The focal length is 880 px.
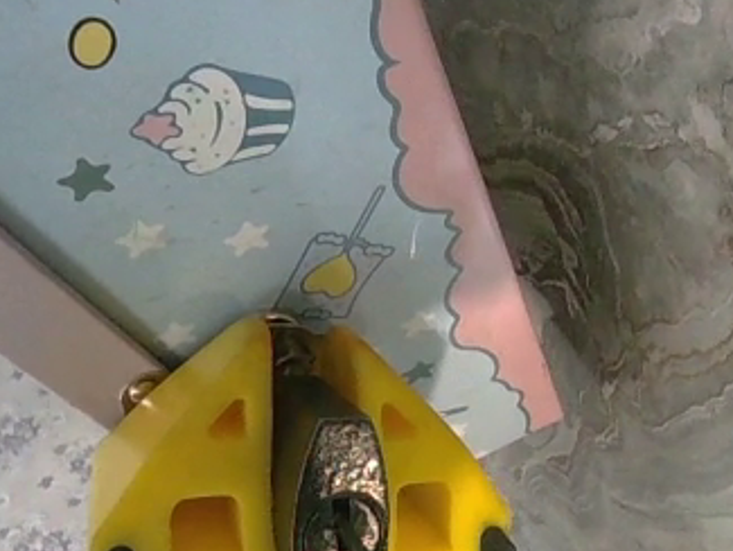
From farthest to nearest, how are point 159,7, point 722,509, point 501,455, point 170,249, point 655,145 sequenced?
point 501,455 → point 722,509 → point 655,145 → point 170,249 → point 159,7

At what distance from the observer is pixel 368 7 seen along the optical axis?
0.102 metres

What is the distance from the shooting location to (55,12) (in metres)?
0.091

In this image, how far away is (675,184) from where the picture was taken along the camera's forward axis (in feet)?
0.475

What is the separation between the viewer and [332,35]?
4.04 inches

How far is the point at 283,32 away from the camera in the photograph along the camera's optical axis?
100mm

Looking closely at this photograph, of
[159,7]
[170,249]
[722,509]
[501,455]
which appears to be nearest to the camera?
[159,7]

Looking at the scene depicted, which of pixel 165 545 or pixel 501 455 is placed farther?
pixel 501 455

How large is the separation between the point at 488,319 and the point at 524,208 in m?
0.069

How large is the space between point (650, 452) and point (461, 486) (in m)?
0.083

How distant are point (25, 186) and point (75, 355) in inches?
1.08

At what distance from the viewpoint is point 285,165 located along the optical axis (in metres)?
0.113

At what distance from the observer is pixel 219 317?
126mm

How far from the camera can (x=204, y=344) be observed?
129mm

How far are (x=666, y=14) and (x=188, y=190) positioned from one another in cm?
7.6

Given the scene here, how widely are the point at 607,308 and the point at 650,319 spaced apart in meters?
0.017

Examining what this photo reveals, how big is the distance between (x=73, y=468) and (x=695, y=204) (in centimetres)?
74.6

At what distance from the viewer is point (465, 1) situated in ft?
0.665

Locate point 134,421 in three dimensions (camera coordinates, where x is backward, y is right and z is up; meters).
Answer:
(-0.125, -0.033, -0.021)

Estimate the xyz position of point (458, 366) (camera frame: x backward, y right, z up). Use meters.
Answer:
(-0.155, 0.016, -0.016)

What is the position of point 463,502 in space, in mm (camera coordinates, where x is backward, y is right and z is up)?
(-124, 14, -32)

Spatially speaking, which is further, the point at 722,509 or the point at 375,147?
the point at 722,509

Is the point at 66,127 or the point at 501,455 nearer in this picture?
the point at 66,127
